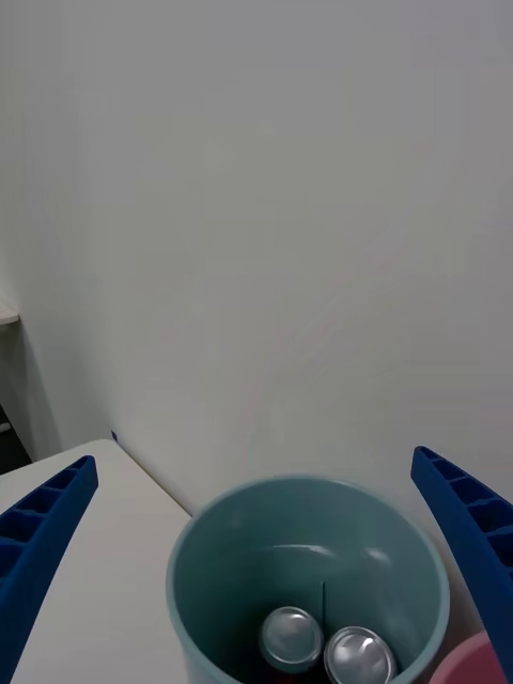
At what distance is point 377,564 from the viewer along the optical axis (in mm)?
308

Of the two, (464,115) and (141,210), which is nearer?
(464,115)

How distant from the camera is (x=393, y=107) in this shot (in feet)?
0.803

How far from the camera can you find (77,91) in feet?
1.933

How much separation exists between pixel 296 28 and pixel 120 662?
1.888ft

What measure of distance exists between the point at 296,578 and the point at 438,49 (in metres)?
0.376

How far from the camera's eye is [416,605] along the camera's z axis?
26.4cm

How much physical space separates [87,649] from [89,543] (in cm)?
15.6

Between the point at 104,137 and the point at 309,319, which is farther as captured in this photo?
the point at 104,137

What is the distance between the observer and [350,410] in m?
0.333

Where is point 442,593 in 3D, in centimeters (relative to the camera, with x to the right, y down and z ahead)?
(10.5, 13.7, 22.8)

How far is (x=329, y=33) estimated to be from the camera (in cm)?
26.5

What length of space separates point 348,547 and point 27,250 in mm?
1069

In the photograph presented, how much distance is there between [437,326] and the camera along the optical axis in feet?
0.845

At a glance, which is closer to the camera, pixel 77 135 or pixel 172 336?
pixel 172 336

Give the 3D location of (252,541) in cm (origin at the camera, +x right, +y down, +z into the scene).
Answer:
(0.0, 15.6, 33.3)

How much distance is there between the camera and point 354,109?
0.870 feet

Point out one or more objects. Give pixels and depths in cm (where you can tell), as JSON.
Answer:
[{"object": "light blue bin", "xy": [308, 556], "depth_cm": 34.2}, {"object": "aluminum can", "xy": [292, 637]}]
